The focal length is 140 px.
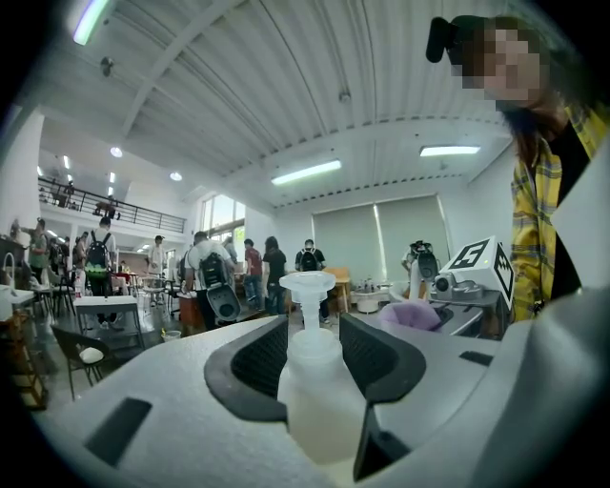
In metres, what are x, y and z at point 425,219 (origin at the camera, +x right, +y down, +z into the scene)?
(2.937, -0.626, 3.133)

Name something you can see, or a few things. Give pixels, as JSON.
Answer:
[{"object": "translucent soap dispenser", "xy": [307, 396]}]

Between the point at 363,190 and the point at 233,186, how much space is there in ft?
10.42

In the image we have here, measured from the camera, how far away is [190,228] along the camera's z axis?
5.49 metres

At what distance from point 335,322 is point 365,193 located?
3153mm

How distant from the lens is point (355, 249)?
3.70 meters

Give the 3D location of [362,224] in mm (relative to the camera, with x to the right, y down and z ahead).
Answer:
(1353, -516, 3682)

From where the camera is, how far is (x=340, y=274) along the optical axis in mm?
3363

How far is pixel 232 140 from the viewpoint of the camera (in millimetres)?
1705

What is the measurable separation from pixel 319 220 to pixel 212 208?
453.2 centimetres

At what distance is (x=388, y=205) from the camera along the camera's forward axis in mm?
3477

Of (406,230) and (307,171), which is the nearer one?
(307,171)

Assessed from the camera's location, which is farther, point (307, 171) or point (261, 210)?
point (261, 210)

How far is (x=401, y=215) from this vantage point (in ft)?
11.00

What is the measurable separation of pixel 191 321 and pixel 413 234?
15.490ft

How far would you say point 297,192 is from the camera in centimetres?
355.6

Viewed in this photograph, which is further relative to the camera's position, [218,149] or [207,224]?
[207,224]

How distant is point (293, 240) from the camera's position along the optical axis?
4167 mm
